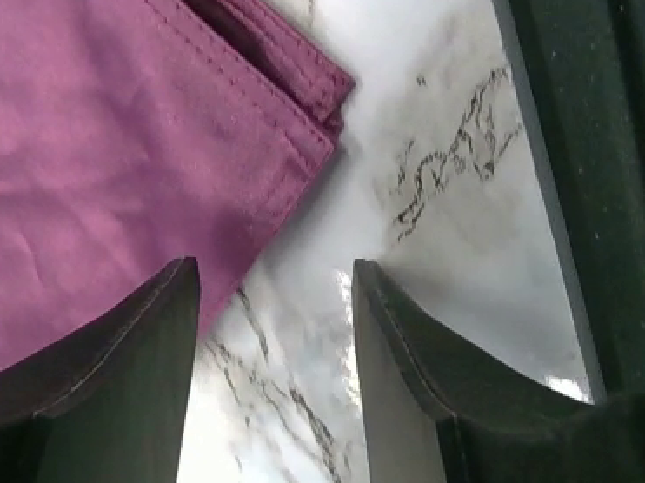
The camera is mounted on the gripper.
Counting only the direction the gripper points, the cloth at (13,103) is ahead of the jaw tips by 6.0 cm.
